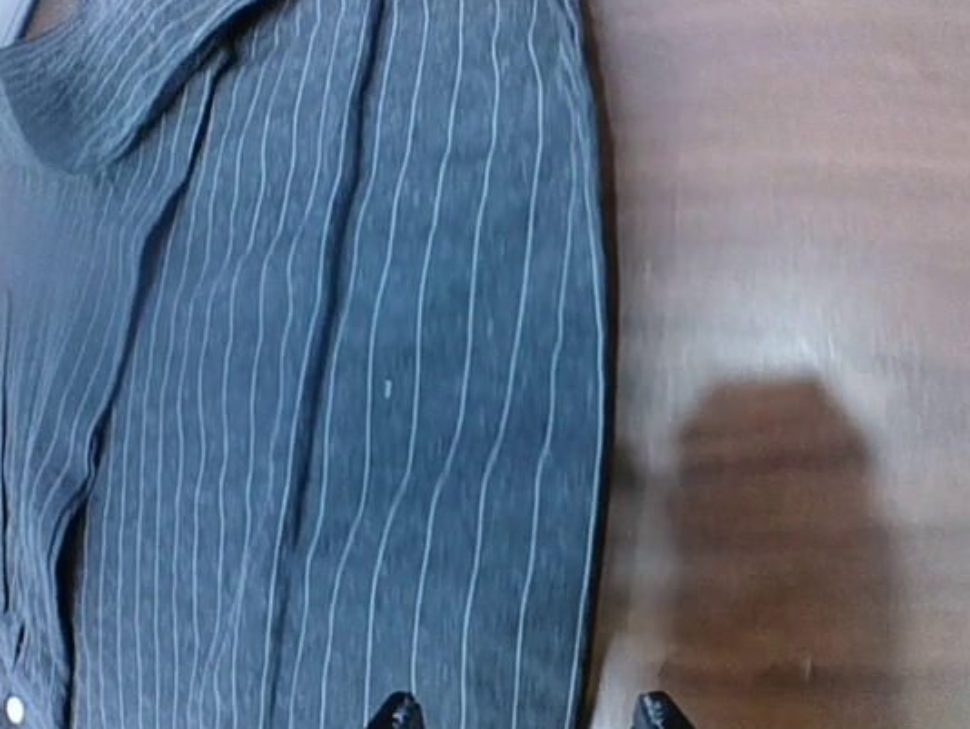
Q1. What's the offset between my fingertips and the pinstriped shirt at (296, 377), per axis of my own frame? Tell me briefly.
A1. Looks like 6 cm left, 3 cm up and 8 cm forward.

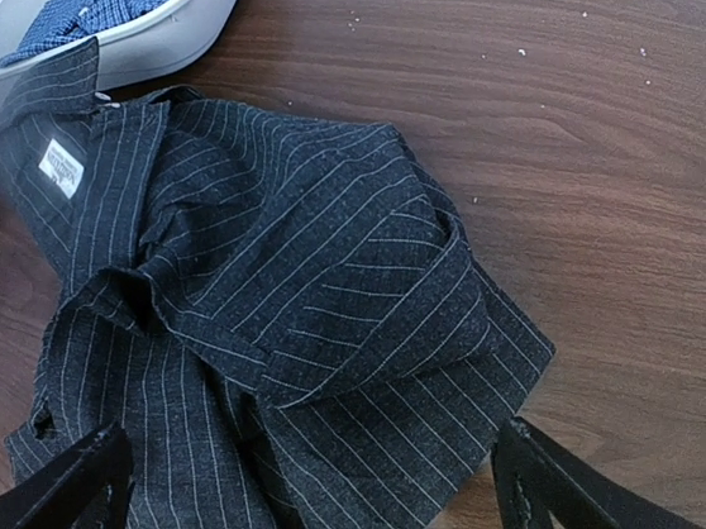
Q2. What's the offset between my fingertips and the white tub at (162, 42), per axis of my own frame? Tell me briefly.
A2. Looks like 12 cm left, 10 cm up and 27 cm forward.

